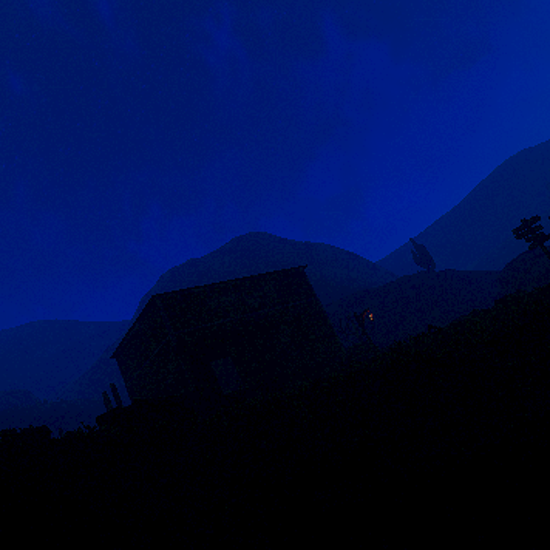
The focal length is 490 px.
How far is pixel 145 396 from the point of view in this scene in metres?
27.1

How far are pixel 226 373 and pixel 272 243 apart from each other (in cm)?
4795

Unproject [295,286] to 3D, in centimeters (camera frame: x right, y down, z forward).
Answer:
(113, 70, 2964)

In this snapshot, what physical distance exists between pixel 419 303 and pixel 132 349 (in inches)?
1049

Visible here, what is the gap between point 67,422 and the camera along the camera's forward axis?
4760 cm

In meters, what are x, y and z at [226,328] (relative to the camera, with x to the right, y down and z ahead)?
(-2.57, 2.77, 25.51)

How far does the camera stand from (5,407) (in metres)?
58.9

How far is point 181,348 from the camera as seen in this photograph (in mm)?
22985

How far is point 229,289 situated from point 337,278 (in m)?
36.1

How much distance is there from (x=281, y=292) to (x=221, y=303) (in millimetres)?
4180

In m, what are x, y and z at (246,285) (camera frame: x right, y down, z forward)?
(-1.65, 0.57, 27.59)

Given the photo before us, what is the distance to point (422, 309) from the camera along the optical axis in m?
44.1

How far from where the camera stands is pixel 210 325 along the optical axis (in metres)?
25.1

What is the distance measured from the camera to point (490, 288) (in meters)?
47.9

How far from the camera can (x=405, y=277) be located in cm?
4867

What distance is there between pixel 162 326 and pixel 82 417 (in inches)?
1250

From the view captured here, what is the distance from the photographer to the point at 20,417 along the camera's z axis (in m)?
46.8
